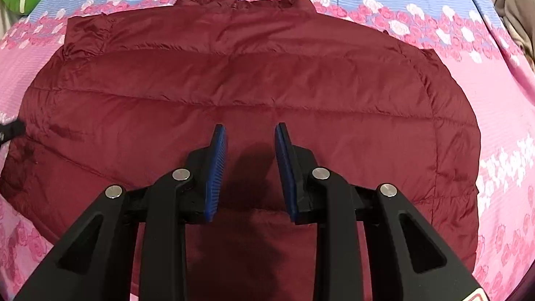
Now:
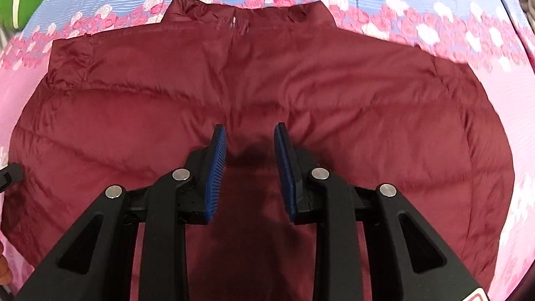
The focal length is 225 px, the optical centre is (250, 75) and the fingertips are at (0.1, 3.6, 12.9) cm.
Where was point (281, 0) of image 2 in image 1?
out of view
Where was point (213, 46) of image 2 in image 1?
[217, 26]
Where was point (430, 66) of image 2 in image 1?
[396, 46]
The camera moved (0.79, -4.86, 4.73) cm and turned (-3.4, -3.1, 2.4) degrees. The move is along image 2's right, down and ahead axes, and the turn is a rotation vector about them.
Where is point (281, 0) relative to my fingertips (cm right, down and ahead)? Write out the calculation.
Match in image 1: out of view, so can't triangulate
Estimated depth ≈ 30.6 cm
Right of the camera ≈ 4.4 cm
Down from the camera ≈ -10.6 cm
From the fingertips = (right, down, depth) − fingertips = (4.4, -10.6, 30.6) − (0.1, 3.6, 12.9) = (4.3, -14.2, 17.7) cm
Would closing now pinch that exact spot? no
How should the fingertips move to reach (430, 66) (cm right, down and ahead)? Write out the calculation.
Match in image 1: (396, 46)
Lens distortion: too large to triangulate
Estimated depth ≈ 17.0 cm
Right of the camera ≈ 17.9 cm
Down from the camera ≈ -0.9 cm
From the fingertips = (right, down, depth) − fingertips = (17.9, -0.9, 17.0) − (0.1, 3.6, 12.9) = (17.8, -4.5, 4.1) cm
Would closing now pinch that exact spot? no
